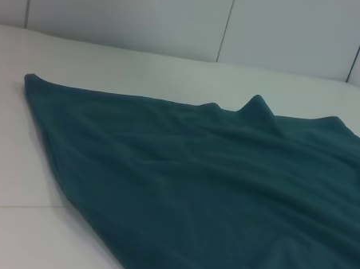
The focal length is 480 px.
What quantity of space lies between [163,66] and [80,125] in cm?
39.3

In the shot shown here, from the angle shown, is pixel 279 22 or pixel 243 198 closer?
pixel 243 198

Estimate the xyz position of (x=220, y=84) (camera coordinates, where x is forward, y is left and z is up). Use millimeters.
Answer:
(864, -73, 89)

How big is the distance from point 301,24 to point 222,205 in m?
0.763

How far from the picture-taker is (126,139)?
1.682 ft

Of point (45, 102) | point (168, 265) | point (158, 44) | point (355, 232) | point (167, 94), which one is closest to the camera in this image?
point (168, 265)

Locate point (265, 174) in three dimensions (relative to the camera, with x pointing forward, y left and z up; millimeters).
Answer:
(520, -92, -43)

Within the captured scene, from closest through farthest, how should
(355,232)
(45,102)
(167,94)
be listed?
(355,232) → (45,102) → (167,94)

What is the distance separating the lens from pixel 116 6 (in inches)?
36.25

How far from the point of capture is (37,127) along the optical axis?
505mm

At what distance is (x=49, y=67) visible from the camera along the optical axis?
70.6cm

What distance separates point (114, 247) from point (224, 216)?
112 millimetres

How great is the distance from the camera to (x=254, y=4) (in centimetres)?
102.3

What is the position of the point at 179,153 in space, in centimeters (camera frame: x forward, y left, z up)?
(51.4, 0.1, -2.0)

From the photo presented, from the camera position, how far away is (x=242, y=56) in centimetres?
106.4

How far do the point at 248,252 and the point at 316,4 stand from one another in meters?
0.845

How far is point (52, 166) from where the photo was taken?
1.407 feet

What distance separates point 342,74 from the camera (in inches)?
47.05

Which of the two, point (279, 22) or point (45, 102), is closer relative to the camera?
point (45, 102)

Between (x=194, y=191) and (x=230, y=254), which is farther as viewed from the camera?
(x=194, y=191)

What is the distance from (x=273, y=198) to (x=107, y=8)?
0.585 m

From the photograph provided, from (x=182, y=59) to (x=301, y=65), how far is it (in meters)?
0.324

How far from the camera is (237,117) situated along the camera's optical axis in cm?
67.3
